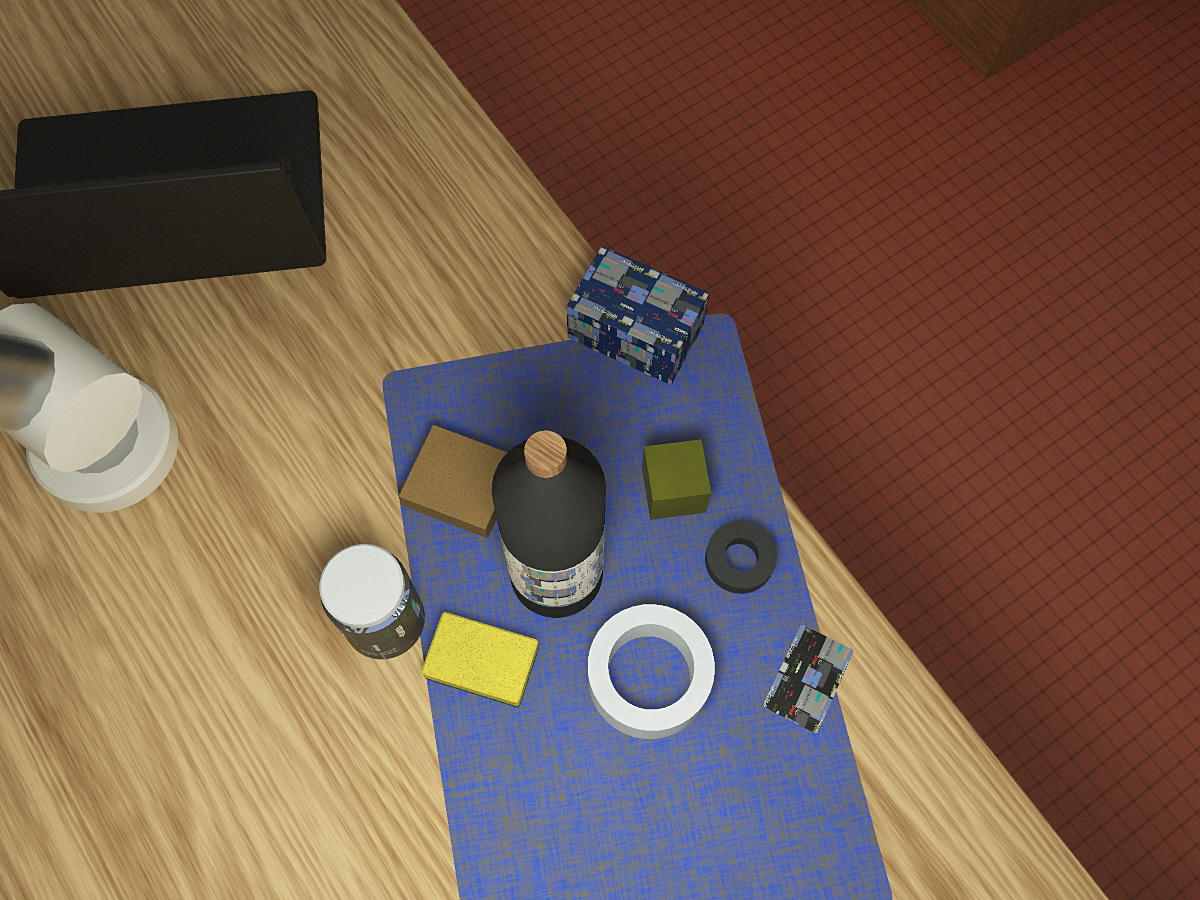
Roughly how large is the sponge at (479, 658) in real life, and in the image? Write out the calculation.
Physical size ≈ 9.3 cm
Edge pixels: (431, 643), (529, 674)
Size in the image = √((529 - 431)² + (674 - 643)²) = 103 px
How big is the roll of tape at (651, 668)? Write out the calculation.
Physical size ≈ 11.7 cm
Edge pixels: (651, 604), (651, 738)
Size in the image = 738 - 604 = 134 px
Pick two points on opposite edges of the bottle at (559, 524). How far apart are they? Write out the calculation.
Physical size ≈ 8.3 cm
Edge pixels: (498, 524), (604, 524)
Size in the image = 604 - 498 = 106 px
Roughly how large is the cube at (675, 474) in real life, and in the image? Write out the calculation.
Physical size ≈ 7.0 cm
Edge pixels: (671, 443), (681, 515)
Size in the image = √((681 - 671)² + (515 - 443)²) = 73 px
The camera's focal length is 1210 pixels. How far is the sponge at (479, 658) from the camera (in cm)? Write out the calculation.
Depth = focal length × physical size / size in the image = 1210 × 9.3 / 103 = 109.3 cm
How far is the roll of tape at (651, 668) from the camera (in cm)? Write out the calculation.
Depth = focal length × physical size / size in the image = 1210 × 11.7 / 134 = 105.6 cm
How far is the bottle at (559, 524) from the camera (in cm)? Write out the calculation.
Depth = focal length × physical size / size in the image = 1210 × 8.3 / 106 = 94.7 cm
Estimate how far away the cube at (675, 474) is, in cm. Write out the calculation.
Depth = focal length × physical size / size in the image = 1210 × 7.0 / 73 = 116.0 cm
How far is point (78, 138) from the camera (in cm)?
131.1
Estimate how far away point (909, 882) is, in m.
1.04
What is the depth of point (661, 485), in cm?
112.1
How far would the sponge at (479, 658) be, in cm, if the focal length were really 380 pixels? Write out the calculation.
Depth = focal length × physical size / size in the image = 380 × 9.3 / 103 = 34.3 cm
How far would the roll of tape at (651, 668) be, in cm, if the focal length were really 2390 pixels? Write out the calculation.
Depth = focal length × physical size / size in the image = 2390 × 11.7 / 134 = 208.7 cm
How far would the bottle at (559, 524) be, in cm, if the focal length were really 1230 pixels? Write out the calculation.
Depth = focal length × physical size / size in the image = 1230 × 8.3 / 106 = 96.3 cm
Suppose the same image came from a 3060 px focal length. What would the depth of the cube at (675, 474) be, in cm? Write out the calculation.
Depth = focal length × physical size / size in the image = 3060 × 7.0 / 73 = 293.4 cm
